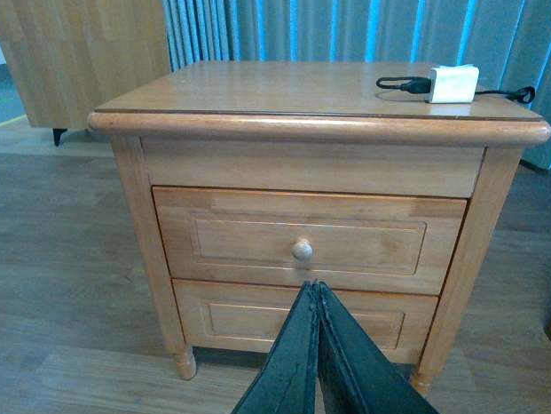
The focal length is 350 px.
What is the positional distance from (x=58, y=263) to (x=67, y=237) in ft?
0.427

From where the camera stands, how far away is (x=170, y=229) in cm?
45.6

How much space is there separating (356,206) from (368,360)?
0.352 metres

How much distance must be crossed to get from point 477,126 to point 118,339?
741 mm

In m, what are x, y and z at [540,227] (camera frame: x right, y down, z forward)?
(0.797, 0.063, 1.049)

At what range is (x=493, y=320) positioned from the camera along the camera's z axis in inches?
29.53

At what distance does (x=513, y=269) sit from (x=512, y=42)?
81.4 centimetres

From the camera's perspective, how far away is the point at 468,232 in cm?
41.3

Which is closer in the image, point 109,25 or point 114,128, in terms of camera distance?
point 114,128

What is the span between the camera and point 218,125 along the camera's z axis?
36.4 cm

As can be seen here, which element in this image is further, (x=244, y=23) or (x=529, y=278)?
(x=244, y=23)

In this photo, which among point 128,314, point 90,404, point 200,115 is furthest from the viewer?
point 128,314

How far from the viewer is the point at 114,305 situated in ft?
2.667

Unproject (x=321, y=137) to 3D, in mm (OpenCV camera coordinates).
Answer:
(47, -71, 361)

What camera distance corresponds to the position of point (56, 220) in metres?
1.144

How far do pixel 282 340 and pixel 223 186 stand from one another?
0.353 m

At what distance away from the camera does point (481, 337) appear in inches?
28.12

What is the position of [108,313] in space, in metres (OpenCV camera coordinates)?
(-0.378, 0.241, 0.794)

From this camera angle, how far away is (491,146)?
0.351 meters

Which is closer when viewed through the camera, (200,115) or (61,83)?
(200,115)

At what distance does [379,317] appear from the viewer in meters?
0.499

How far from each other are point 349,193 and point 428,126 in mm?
110

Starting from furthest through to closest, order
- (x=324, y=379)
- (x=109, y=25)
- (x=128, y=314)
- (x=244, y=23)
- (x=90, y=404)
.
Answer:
(x=109, y=25), (x=244, y=23), (x=128, y=314), (x=90, y=404), (x=324, y=379)
